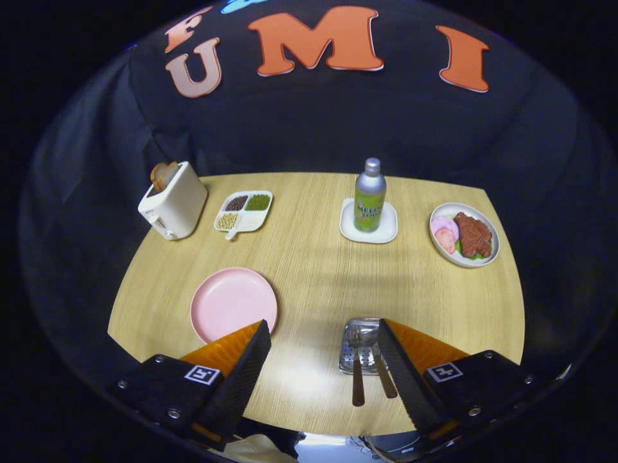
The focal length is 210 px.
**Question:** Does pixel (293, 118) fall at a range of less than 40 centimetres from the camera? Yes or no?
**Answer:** No.

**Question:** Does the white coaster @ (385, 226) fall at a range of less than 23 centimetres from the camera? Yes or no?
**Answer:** No.

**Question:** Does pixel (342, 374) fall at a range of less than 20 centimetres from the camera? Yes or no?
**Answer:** No.

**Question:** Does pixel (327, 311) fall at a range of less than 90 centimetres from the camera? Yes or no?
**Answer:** Yes.

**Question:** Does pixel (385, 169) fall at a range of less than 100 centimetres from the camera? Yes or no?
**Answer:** Yes.

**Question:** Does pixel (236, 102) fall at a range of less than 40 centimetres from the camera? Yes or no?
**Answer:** No.

